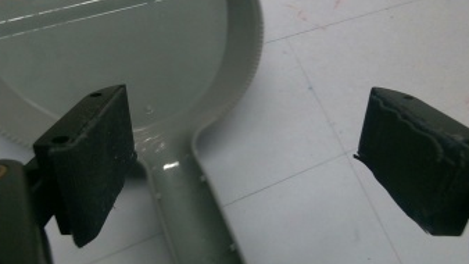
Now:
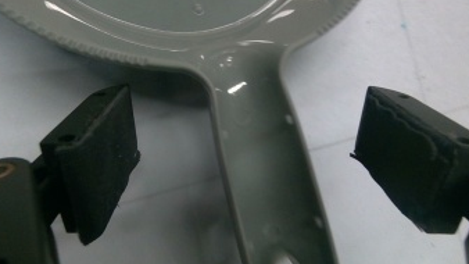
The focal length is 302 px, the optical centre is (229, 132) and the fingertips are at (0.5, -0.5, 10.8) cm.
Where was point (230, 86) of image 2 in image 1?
[162, 164]
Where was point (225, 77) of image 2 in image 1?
[159, 158]
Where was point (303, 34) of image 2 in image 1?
[211, 115]
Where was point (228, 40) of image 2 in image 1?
[164, 130]
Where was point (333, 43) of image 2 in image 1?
[253, 112]
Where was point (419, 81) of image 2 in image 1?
[332, 127]
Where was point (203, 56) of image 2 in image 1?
[144, 148]
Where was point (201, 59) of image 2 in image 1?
[143, 150]
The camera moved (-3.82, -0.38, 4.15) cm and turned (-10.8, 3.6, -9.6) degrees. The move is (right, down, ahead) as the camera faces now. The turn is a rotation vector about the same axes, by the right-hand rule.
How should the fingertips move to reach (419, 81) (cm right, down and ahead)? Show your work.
In image 1: (332, 127)
Lens distortion: small
With the camera's turn undone = (332, 127) rotated by (10.8, -3.6, 9.6) degrees = (317, 86)
Disparity in x = 317 - 419 = -102 px
Pixels from centre = 317 - 229 = 88 px
Depth = (focal length * move right - pixels from centre * move ahead) / disparity = (302 * (-3.82) - 88 * 4.15) / (-102) = (-1153.64 - 365.2) / (-102) = -1518.84 / (-102) = 14.9 cm
Right of the camera = (x - centre x) * depth / focal length = (419 - 229) * 14.9 / 302 = 9.4 cm
Down from the camera = (y - centre y) * depth / focal length = (81 - 132) * 14.9 / 302 = -2.5 cm
Offset = (right, down, depth) - fingertips = (9.4, -2.5, 14.9) - (0.5, -0.5, 10.8) = (8.9, -2.0, 4.1) cm
Between the fingers? no
